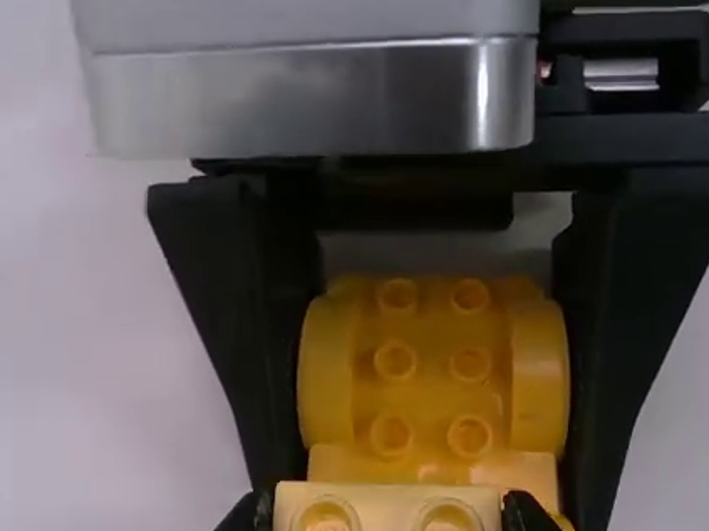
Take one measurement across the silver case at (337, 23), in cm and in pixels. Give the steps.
Real span ≈ 4.4 cm
Edges: (74, 23), (538, 23)
Span in pixels = 538 − 74 = 464 px
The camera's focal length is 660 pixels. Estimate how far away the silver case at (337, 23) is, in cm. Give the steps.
Depth = focal length × real span ÷ span in pixels = 660 × 4.4 ÷ 464 = 6.3 cm
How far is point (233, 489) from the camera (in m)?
0.157
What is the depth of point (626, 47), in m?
0.114
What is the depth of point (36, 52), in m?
0.239
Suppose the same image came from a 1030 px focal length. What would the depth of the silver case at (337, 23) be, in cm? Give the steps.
Depth = focal length × real span ÷ span in pixels = 1030 × 4.4 ÷ 464 = 9.8 cm
